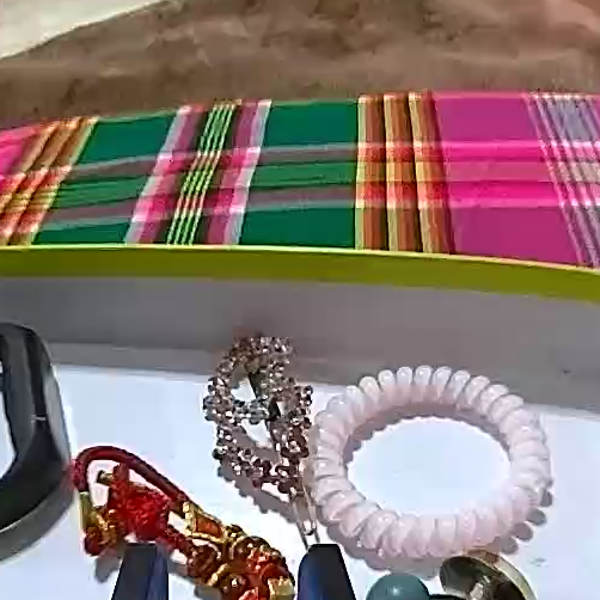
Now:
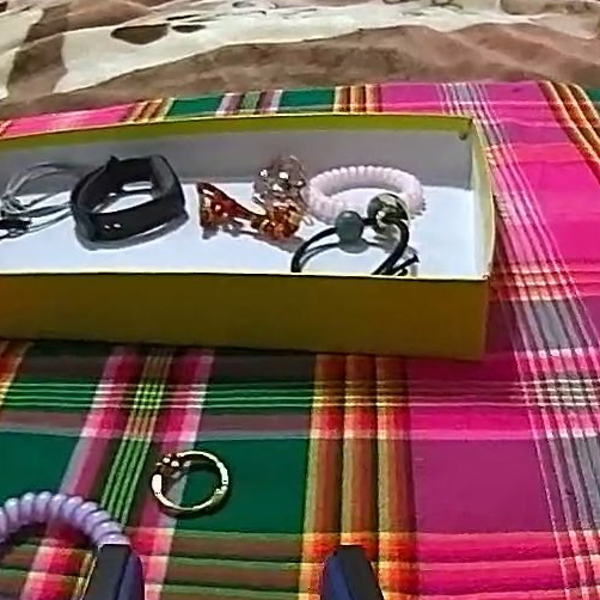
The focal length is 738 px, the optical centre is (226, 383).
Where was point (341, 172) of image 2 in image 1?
[382, 389]
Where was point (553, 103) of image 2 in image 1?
out of view
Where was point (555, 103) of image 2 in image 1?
out of view
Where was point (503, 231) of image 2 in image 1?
out of view
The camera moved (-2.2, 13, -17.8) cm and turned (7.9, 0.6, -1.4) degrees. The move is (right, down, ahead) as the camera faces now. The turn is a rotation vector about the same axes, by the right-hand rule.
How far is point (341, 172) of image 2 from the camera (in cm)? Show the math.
Match in image 1: (382, 389)
Lens distortion: too large to triangulate
Depth by eye ≈ 34.9 cm
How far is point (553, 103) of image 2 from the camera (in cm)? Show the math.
Match in image 1: out of view, so can't triangulate
Depth by eye ≈ 42.2 cm
